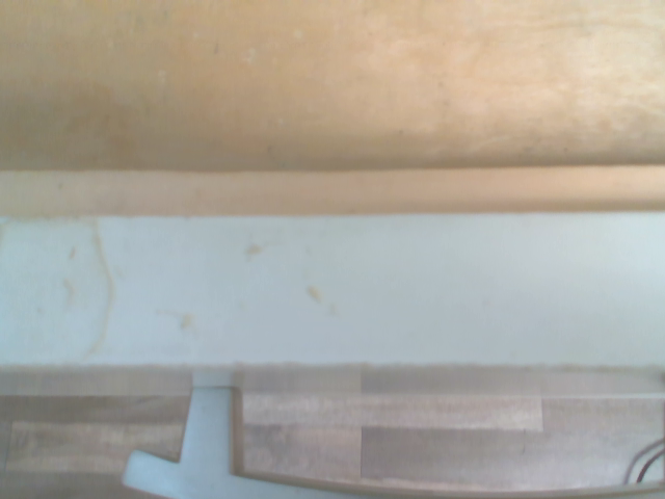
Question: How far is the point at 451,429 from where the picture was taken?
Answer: 874mm

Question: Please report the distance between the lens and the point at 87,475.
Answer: 878mm

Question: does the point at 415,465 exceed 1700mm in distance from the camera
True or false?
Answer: false

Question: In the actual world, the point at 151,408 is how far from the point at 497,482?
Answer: 488mm

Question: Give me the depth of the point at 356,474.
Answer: 866mm

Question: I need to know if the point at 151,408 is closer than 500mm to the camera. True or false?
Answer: false

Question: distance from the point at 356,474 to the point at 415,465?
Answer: 81mm

